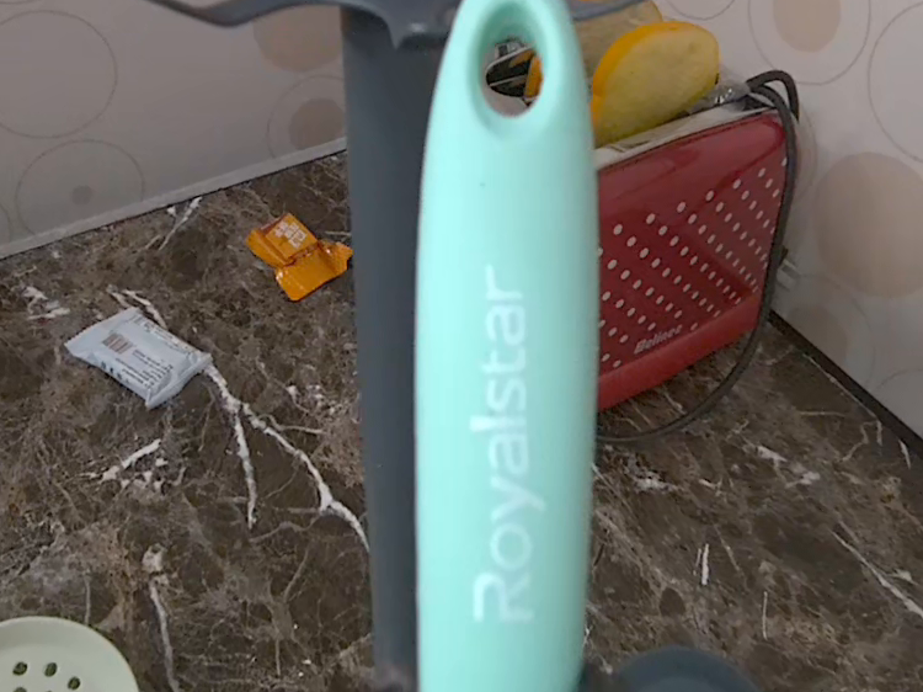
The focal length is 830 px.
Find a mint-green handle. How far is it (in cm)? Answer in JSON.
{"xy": [508, 303], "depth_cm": 9.0}
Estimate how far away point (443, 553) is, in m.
0.087
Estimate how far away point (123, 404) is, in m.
0.557
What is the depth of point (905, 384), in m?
0.633
